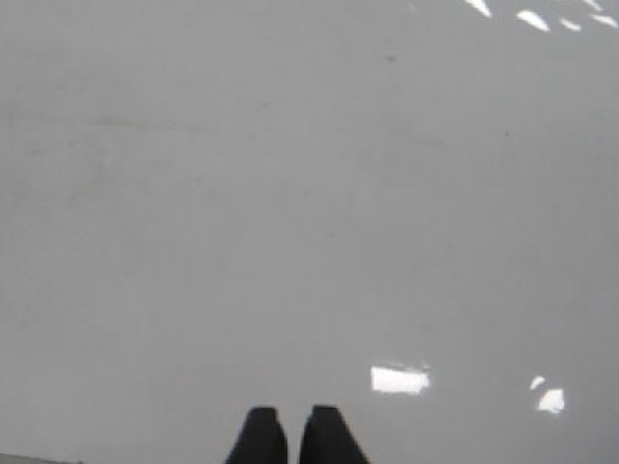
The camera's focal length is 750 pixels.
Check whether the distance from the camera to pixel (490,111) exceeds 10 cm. Yes.
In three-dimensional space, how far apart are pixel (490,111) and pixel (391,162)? Around 2.4 cm.
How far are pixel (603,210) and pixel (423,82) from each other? Around 4.7 cm.
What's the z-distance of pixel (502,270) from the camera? Around 16.2 cm.
